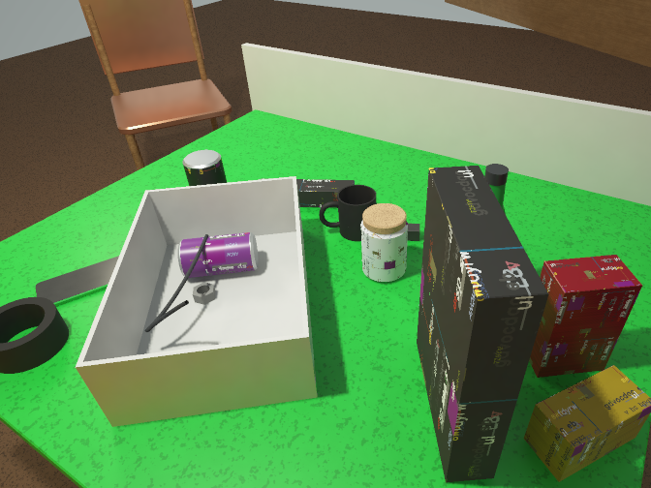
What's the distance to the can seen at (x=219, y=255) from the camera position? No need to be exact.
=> roughly 803 millimetres
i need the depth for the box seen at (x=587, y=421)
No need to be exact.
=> roughly 497 millimetres
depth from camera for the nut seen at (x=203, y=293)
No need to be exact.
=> roughly 785 millimetres
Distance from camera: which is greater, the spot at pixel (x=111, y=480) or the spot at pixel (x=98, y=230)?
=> the spot at pixel (x=98, y=230)
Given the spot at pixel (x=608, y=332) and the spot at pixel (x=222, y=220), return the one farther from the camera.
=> the spot at pixel (x=222, y=220)
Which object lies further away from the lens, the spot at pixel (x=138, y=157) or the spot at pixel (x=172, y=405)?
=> the spot at pixel (x=138, y=157)
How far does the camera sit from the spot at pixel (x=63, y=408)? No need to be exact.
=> roughly 659 millimetres
